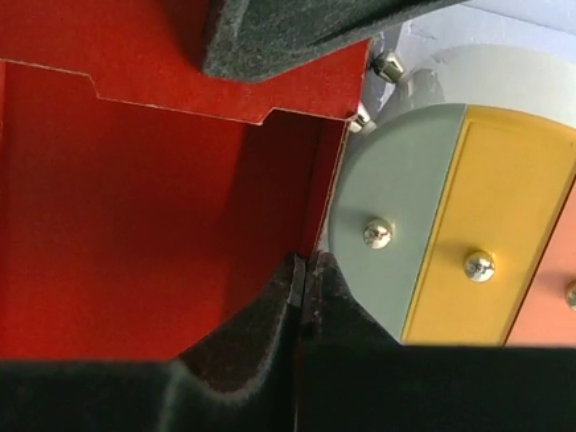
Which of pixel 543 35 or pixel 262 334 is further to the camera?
pixel 543 35

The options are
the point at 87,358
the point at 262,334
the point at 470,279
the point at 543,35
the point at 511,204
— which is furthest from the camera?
the point at 543,35

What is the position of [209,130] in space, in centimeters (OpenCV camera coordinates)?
(-1.8, -2.1, 13.8)

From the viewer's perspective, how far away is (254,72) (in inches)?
4.04

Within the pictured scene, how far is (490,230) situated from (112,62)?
0.345m

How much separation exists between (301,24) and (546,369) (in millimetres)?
78

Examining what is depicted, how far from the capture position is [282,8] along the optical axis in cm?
9.4

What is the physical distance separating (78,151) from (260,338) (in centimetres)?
7.8

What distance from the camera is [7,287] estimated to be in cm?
15.1

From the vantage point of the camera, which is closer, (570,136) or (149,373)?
(149,373)

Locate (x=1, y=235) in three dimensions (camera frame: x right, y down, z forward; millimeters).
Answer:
(-69, 5, 146)

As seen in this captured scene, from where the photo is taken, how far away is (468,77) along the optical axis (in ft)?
1.381

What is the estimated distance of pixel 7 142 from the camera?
0.455 feet

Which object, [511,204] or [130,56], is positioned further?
[511,204]

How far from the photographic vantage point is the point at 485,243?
40.2 cm

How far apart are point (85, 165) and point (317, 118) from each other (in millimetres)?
57

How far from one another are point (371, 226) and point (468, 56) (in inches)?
6.97

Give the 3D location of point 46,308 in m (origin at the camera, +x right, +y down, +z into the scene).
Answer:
(-0.061, 0.023, 0.153)

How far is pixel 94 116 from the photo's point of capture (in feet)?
0.452

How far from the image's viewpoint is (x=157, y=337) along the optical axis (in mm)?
157

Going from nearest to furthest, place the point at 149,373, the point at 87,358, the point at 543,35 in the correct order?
the point at 149,373
the point at 87,358
the point at 543,35

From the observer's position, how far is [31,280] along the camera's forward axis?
5.91 inches

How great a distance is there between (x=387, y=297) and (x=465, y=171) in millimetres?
132
